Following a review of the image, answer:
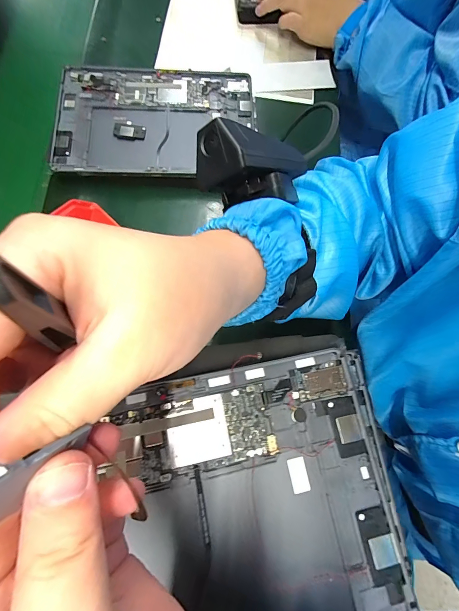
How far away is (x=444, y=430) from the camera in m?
0.20

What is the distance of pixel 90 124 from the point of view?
384 mm

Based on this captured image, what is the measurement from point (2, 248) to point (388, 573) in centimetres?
26.0

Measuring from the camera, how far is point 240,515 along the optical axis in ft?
0.62

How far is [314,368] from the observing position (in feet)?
0.71

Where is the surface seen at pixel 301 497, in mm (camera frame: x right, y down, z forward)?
(46, 124, 196)

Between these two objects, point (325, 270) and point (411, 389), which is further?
point (411, 389)

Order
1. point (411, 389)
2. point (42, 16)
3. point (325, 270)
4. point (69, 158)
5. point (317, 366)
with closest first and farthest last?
point (325, 270) → point (317, 366) → point (411, 389) → point (69, 158) → point (42, 16)

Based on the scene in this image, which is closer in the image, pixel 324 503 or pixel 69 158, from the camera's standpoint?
pixel 324 503

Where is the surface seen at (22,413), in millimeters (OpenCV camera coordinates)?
(-53, 28, 79)

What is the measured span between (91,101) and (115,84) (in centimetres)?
4.0

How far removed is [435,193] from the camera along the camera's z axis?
19.0 centimetres

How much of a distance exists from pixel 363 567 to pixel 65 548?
0.639 ft

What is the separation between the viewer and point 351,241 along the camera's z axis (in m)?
0.20

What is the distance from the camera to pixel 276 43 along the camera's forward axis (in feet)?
1.57

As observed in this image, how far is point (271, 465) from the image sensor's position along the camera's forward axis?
0.20m

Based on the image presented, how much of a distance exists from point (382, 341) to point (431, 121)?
162 millimetres

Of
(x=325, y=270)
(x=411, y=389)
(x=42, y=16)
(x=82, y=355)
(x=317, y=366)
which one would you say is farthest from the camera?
(x=42, y=16)

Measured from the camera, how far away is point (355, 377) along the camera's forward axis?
259 millimetres

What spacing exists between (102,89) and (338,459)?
1.611 ft

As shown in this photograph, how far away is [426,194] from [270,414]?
0.572ft

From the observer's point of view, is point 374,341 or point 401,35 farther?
point 401,35

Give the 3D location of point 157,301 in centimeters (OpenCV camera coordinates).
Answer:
(-2.3, -0.1, 9.5)
